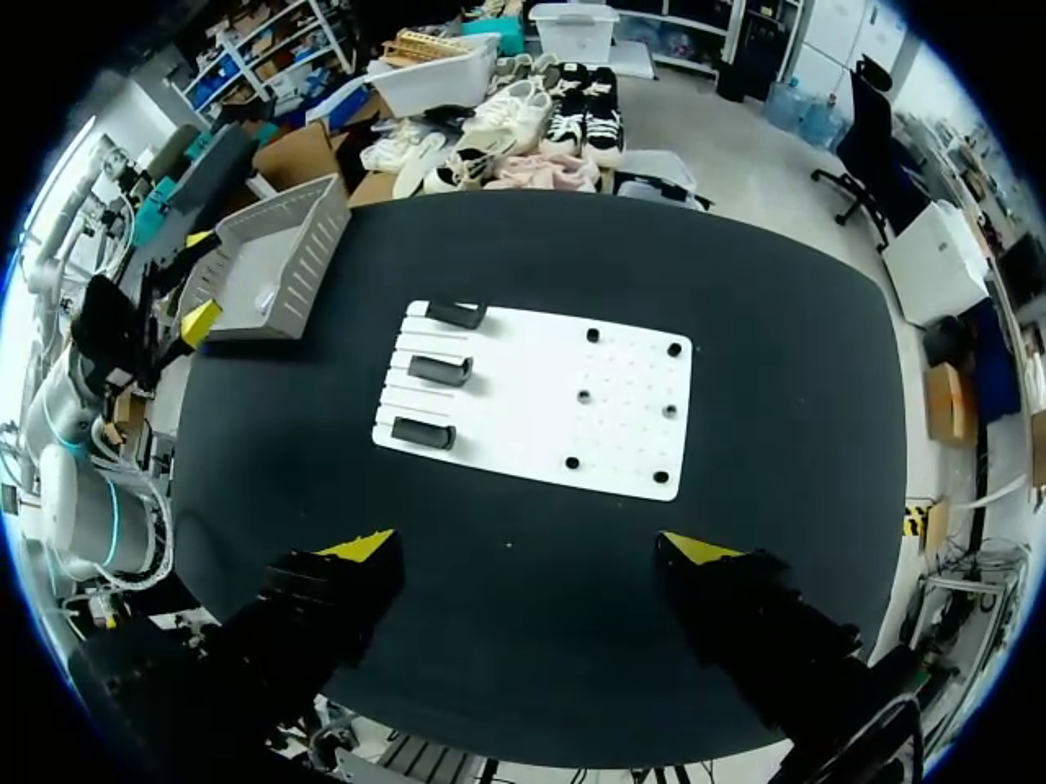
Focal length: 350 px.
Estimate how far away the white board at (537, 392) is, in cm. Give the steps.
Physical size ≈ 15.9 cm
Opposite edges: (522, 476), (551, 314)
Apparent size = sqrt((551 - 522)^2 + (476 - 314)^2) = 165 px
Distance = focal length * physical size / apparent size = 350 * 15.9 / 165 = 33.7 cm
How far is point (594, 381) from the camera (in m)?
0.313
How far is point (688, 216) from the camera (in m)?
0.353
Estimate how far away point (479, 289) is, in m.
0.356
